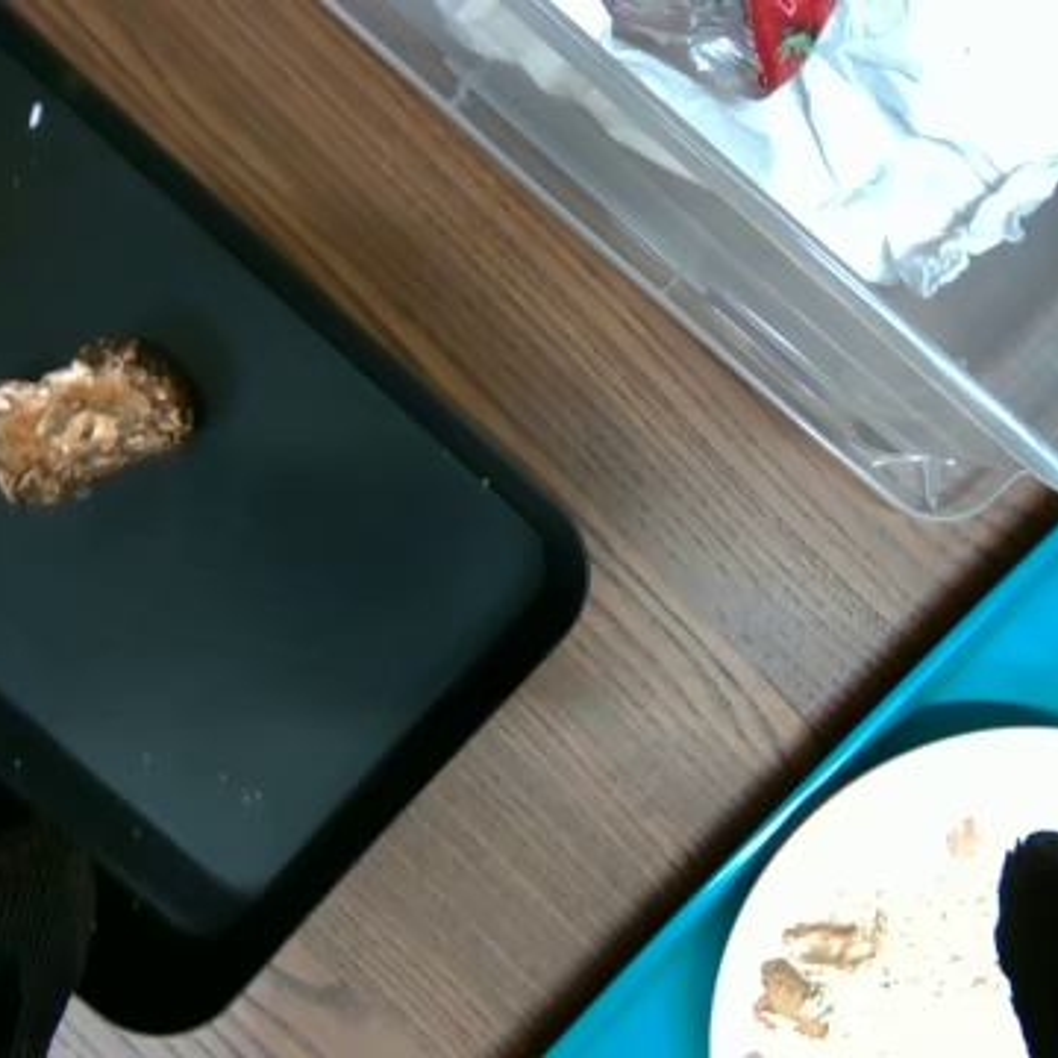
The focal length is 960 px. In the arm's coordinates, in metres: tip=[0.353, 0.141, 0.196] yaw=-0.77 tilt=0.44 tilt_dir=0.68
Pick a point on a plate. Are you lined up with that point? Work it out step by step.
Plate: pixel (889, 865)
Going straight down, the gripper lands at: (505, 629)
Error right in the picture ≈ 0.121 m
Error up in the picture ≈ -0.073 m
Picture right, in the arm's axes = (cos(yaw), sin(yaw)) = (cos(-0.77), sin(-0.77)) = (0.718, -0.696)
Picture up, in the arm's axes = (-sin(yaw), cos(yaw)) = (0.696, 0.718)
Move = error right × picture right + error up × picture up = 0.121 × (0.718, -0.696) + (-0.073) × (0.696, 0.718) = (0.036, -0.137) m
New position = tip + move = (0.353, 0.141) + (0.036, -0.137) = (0.389, 0.004) m
Distance to move = √(0.036² + (-0.137)²) = 0.142 m
Lined up (within 0.02 m)? 0.142 ≥ 0.02, so no
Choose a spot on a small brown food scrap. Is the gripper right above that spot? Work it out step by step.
Small brown food scrap: pixel (60, 430)
Going straight down, the gripper lands at: (505, 629)
Error right in the picture ≈ -0.125 m
Error up in the picture ≈ 0.057 m
Picture right, in the arm's axes = (cos(yaw), sin(yaw)) = (cos(-0.77), sin(-0.77)) = (0.718, -0.696)
Picture up, in the arm's axes = (-sin(yaw), cos(yaw)) = (0.696, 0.718)
Move = error right × picture right + error up × picture up = -0.125 × (0.718, -0.696) + 0.057 × (0.696, 0.718) = (-0.050, 0.128) m
New position = tip + move = (0.353, 0.141) + (-0.050, 0.128) = (0.303, 0.269) m
Distance to move = √((-0.050)² + 0.128²) = 0.137 m
Lined up (within 0.02 m)? 0.137 ≥ 0.02, so no
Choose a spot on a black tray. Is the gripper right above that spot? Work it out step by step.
Black tray: pixel (189, 662)
Going straight down, the gripper lands at: (505, 629)
Error right in the picture ≈ -0.097 m
Error up in the picture ≈ -0.012 m
Picture right, in the arm's axes = (cos(yaw), sin(yaw)) = (cos(-0.77), sin(-0.77)) = (0.718, -0.696)
Picture up, in the arm's axes = (-sin(yaw), cos(yaw)) = (0.696, 0.718)
Move = error right × picture right + error up × picture up = -0.097 × (0.718, -0.696) + (-0.012) × (0.696, 0.718) = (-0.078, 0.059) m
New position = tip + move = (0.353, 0.141) + (-0.078, 0.059) = (0.275, 0.200) m
Distance to move = √((-0.078)² + 0.059²) = 0.098 m
Lined up (within 0.02 m)? 0.098 ≥ 0.02, so no
